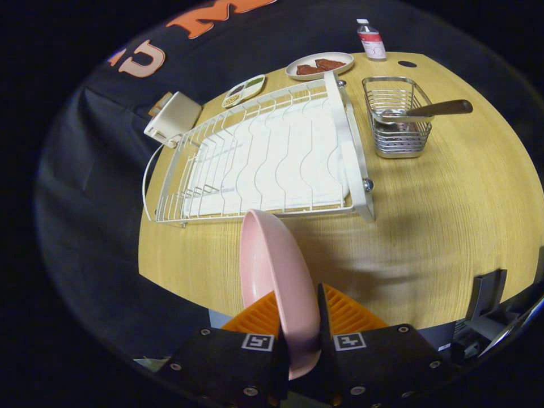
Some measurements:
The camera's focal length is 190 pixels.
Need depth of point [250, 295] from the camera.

About 22.7cm

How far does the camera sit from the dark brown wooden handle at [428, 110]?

About 9.4cm

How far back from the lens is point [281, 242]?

About 10.9cm

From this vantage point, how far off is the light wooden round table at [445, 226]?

About 14.9cm

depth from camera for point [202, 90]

About 66.6cm

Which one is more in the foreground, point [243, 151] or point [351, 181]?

Point [351, 181]

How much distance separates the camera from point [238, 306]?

About 27.0cm

